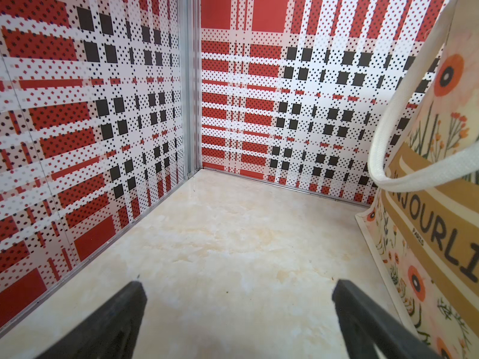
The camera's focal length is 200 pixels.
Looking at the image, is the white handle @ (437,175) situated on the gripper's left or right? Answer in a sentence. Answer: Horizontally, the white handle @ (437,175) is offset from the gripper to the right.
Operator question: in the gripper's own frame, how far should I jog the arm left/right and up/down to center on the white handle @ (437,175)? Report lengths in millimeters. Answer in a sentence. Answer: To center the white handle @ (437,175) on the tool axis, the gripper moves 143 mm to the right and 24 mm up.
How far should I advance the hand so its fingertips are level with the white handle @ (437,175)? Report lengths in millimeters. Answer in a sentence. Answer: Measured along the approach axis, the fingertips are short of the white handle @ (437,175) by 67 mm.
